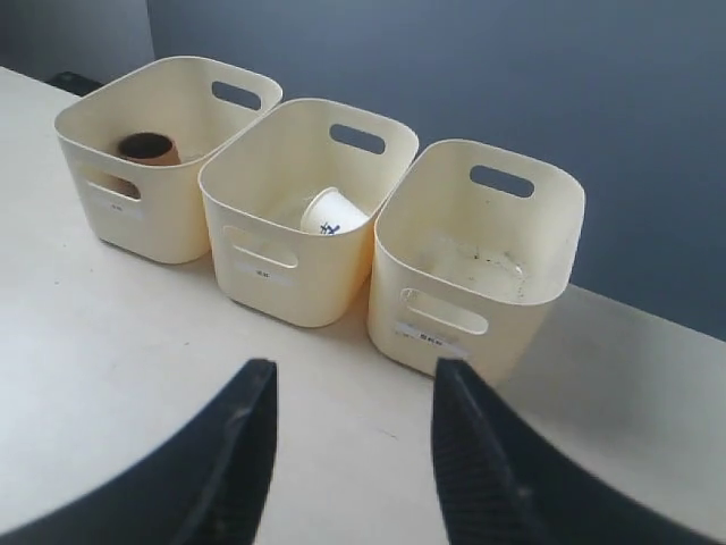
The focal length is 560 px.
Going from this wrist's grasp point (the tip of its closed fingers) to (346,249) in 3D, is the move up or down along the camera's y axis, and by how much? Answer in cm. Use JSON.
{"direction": "up", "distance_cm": 3.1}

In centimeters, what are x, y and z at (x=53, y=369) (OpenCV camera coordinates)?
(-28.5, 11.2, 52.3)

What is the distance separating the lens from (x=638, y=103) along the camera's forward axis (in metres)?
0.831

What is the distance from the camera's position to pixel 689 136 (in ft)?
2.697

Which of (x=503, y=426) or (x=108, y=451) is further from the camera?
(x=108, y=451)

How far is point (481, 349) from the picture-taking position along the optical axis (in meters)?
0.502

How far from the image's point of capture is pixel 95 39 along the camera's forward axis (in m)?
1.376

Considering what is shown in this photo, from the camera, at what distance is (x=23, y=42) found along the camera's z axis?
154.3 cm

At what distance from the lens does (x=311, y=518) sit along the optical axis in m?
0.446

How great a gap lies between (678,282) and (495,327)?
24.76 inches

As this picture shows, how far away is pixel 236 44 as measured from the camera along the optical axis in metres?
1.131

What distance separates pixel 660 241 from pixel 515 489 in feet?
3.195

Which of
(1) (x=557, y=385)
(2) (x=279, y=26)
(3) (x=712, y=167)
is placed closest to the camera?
(1) (x=557, y=385)

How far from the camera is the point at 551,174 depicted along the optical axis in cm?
62.4

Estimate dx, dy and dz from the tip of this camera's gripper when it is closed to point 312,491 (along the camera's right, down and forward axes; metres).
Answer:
(-0.039, 0.168, 0.343)

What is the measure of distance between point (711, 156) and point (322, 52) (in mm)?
660

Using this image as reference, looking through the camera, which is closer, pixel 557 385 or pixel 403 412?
pixel 403 412

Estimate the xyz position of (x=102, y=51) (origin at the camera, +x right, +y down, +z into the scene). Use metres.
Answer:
(-0.636, -0.484, 1.389)

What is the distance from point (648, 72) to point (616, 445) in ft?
1.779

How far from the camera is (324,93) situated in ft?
3.559

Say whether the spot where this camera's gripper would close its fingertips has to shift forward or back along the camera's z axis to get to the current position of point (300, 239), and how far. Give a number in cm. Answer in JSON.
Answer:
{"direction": "forward", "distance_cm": 37.2}

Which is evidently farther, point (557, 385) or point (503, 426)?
point (557, 385)

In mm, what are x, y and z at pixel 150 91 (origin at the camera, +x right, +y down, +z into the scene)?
(-265, -197, 708)

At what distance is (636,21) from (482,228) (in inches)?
14.74

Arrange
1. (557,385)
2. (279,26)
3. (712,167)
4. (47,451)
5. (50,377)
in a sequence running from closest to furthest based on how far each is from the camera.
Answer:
(47,451), (50,377), (557,385), (712,167), (279,26)

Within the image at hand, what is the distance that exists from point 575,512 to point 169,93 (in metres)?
0.762

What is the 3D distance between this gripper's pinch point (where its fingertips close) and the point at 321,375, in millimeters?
442
